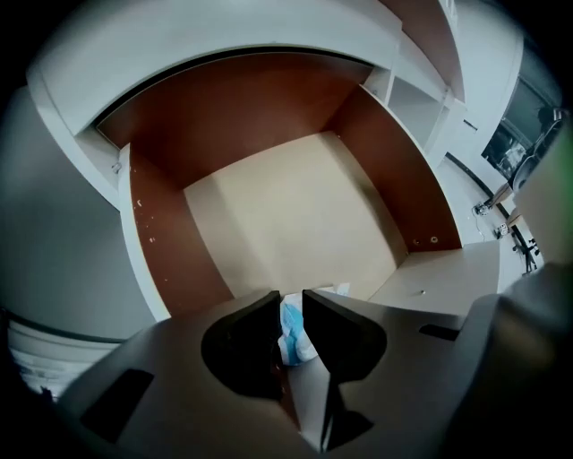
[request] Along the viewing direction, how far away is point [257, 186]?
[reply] Maybe 0.173 m.
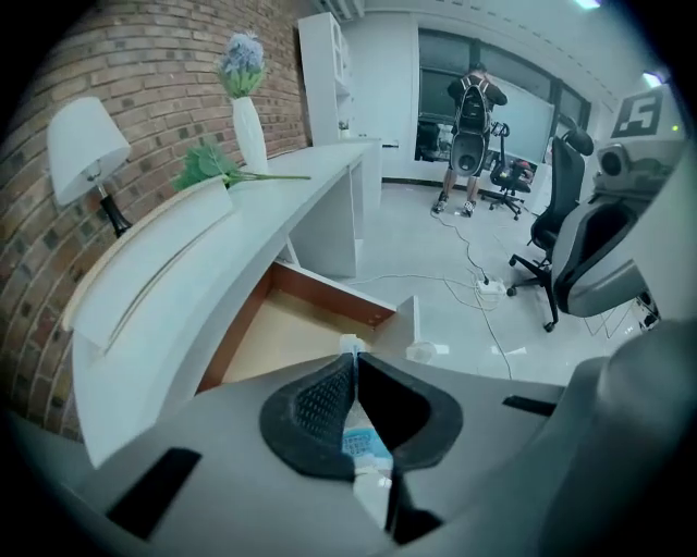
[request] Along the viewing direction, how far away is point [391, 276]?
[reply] Maybe 1.057 m.
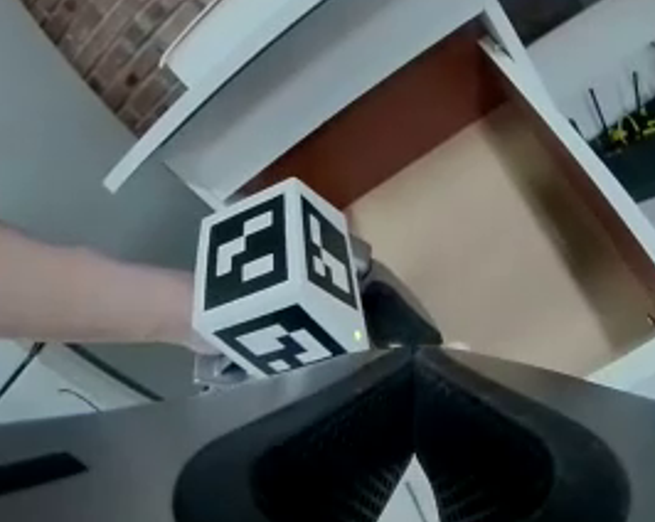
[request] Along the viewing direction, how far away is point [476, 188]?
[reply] Maybe 0.349 m.
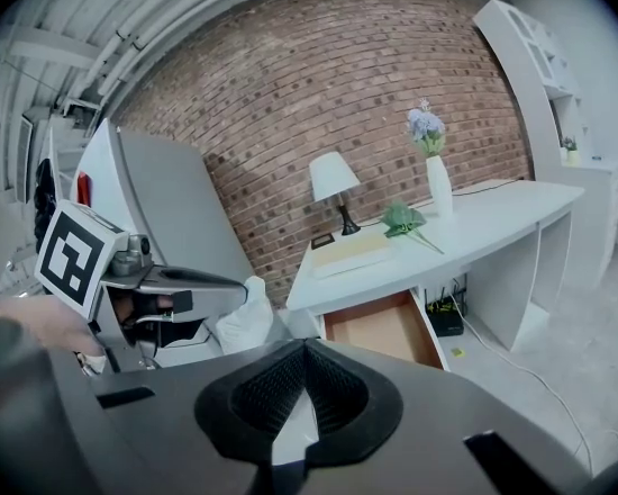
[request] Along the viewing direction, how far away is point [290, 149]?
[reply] Maybe 0.815 m.
